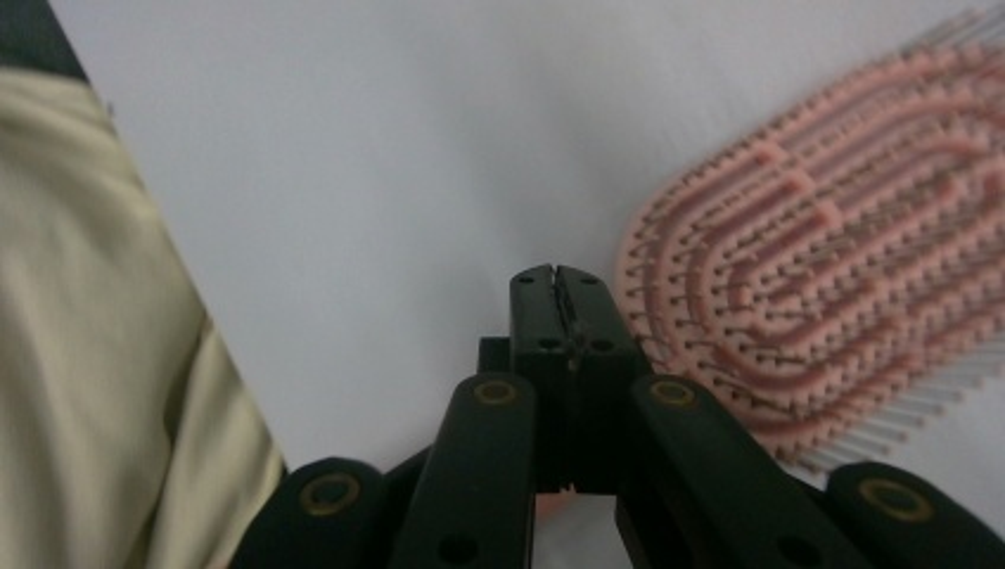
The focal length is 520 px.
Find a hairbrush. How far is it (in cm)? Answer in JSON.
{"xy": [811, 278], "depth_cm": 13.0}
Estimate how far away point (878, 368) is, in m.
0.127
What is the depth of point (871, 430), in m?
0.121
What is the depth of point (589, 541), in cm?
10.7
